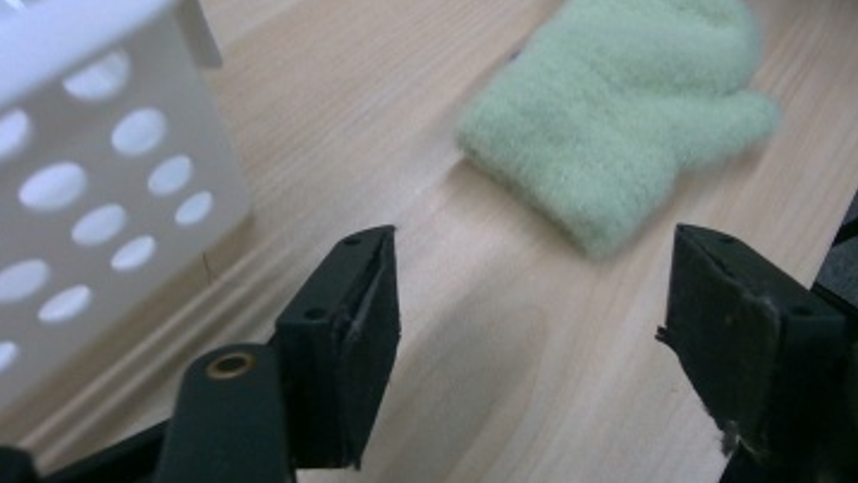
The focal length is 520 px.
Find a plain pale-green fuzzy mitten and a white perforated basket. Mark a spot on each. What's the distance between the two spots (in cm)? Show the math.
Plain pale-green fuzzy mitten: pixel (622, 92), depth ≈ 15.2 cm
White perforated basket: pixel (70, 154), depth ≈ 7.9 cm
Gap across the image ≈ 10.6 cm
Depth gap = 15.2 − 7.9 = 7.3 cm
Total distance = √(gap across the image² + depth gap²) = √(10.6² + 7.3²) = 12.9 cm
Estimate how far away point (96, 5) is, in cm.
6.2
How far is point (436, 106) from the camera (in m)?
0.168
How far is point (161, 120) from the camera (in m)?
0.090
